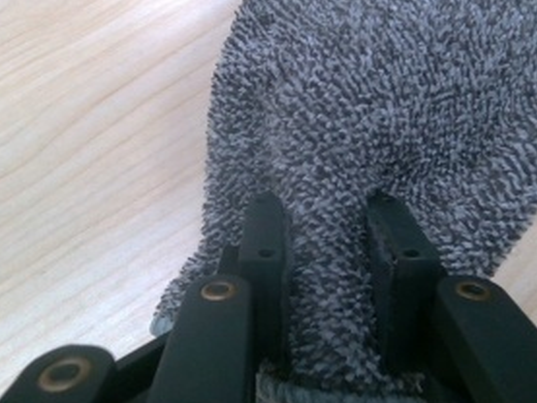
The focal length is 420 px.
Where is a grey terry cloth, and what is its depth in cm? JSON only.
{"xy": [415, 78], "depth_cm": 9.9}
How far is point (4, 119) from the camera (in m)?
0.158
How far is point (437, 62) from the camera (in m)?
0.100
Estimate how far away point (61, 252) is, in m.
0.143
